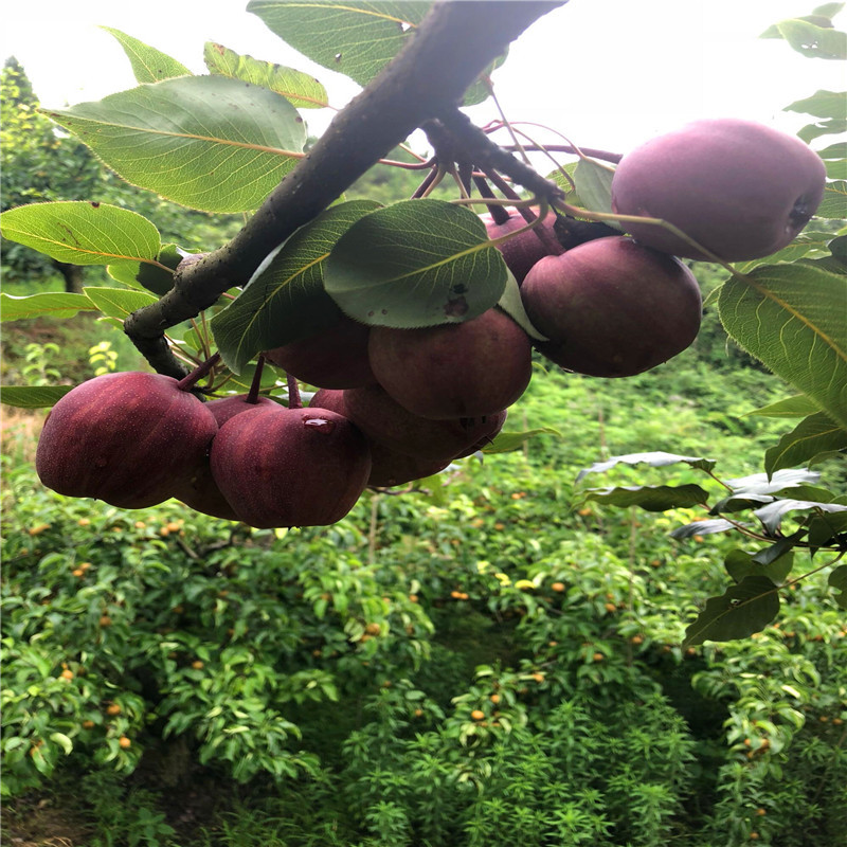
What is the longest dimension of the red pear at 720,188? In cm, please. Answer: 7 cm
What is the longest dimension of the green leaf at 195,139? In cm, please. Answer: 10 cm
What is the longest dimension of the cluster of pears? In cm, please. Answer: 29 cm
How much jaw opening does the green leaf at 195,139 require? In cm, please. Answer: 5 cm
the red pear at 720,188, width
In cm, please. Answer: 5 cm
